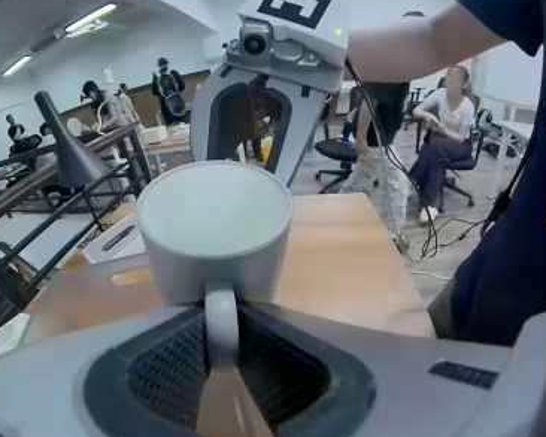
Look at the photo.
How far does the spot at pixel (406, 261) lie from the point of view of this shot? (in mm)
It's 1515 mm away.

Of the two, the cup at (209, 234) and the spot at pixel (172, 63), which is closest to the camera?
The cup at (209, 234), I think.

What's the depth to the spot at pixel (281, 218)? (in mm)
Around 115 mm.

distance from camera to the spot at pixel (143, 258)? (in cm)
Estimated at 27.8 cm.

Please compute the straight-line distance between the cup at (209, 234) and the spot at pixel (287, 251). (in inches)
Looks like 20.4 in.

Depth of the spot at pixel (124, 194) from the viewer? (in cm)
About 132.0 cm.

